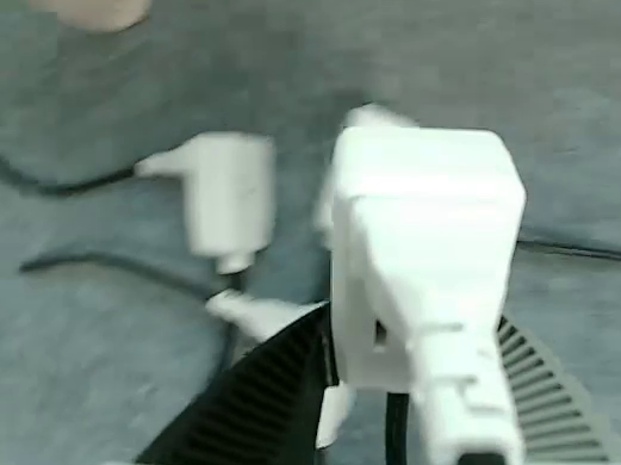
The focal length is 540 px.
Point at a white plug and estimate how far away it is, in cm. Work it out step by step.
Pixel: (227, 168)
Endpoints: (191, 140), (265, 245)
Span in pixels = sqrt((265 - 191)^2 + (245 - 140)^2) = 128 px
Real span ≈ 5.2 cm
Depth = focal length * real span / span in pixels = 540 * 5.2 / 128 = 21.9 cm
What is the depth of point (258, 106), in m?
0.233
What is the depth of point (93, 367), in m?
0.259
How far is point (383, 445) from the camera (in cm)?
22.5
